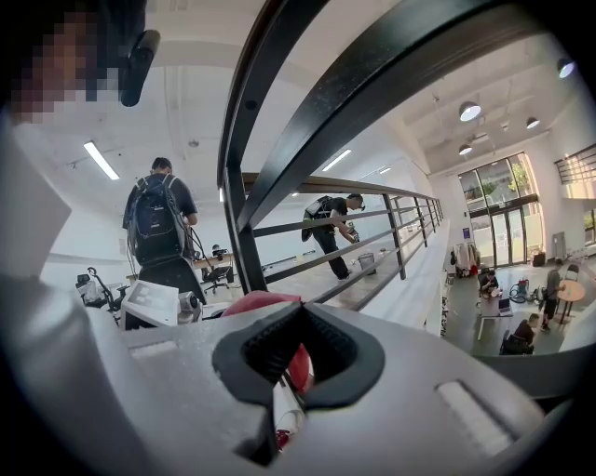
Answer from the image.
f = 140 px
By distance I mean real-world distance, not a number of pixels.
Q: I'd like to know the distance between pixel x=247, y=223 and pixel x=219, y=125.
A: about 2747 millimeters
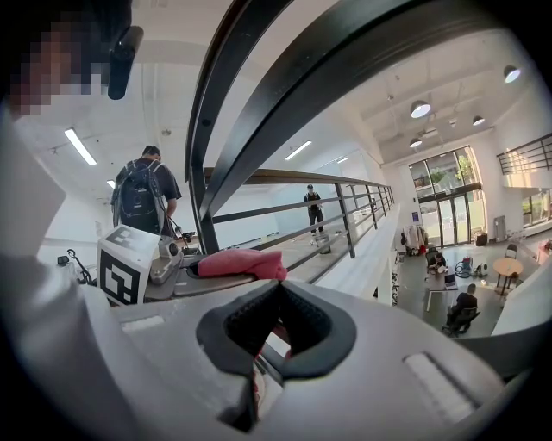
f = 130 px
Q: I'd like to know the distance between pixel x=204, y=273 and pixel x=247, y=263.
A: about 59 millimeters
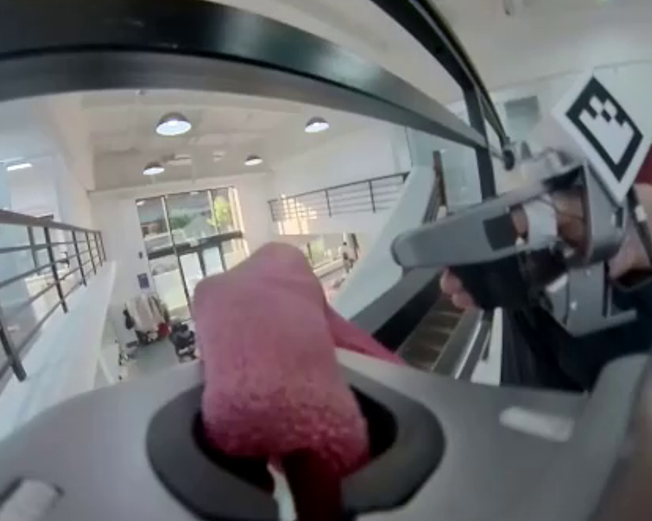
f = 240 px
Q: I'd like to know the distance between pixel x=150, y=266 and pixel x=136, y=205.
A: about 1810 millimeters
